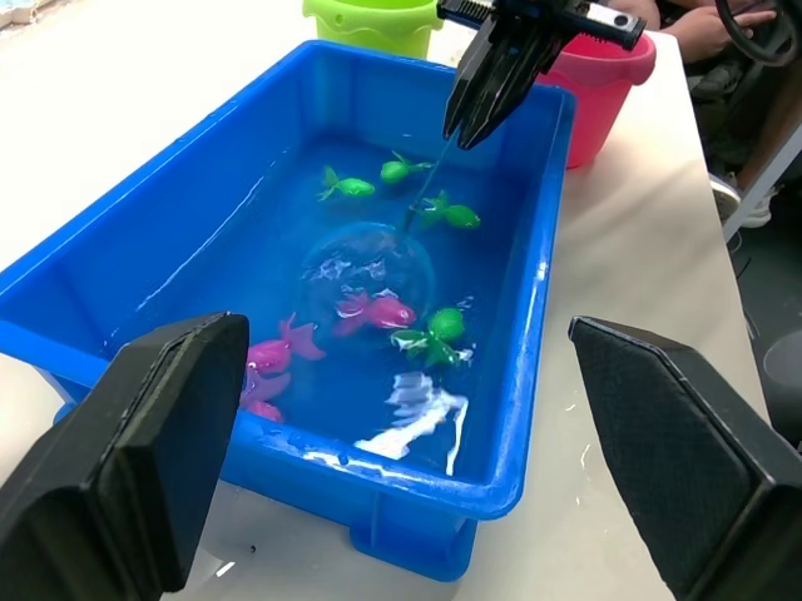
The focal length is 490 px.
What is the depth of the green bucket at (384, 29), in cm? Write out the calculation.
Physical span ~ 9.5 cm
Edge pixels: (317, 29), (437, 29)
Span in pixels = 437 - 317 = 120 px
Depth = focal length * physical span / span in pixels = 490 * 9.5 / 120 = 38.8 cm
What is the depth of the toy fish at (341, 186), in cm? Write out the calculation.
Physical span ~ 3.4 cm
Edge pixels: (325, 183), (372, 193)
Span in pixels = sqrt((372 - 325)**2 + (193 - 183)**2) = 48 px
Depth = focal length * physical span / span in pixels = 490 * 3.4 / 48 = 34.7 cm
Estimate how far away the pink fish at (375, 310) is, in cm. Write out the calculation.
Physical span ~ 3.4 cm
Edge pixels: (340, 316), (406, 306)
Span in pixels = sqrt((406 - 340)**2 + (316 - 306)**2) = 67 px
Depth = focal length * physical span / span in pixels = 490 * 3.4 / 67 = 24.9 cm
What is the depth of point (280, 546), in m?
0.19
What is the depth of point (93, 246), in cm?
19.9
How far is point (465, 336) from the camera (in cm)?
24.9
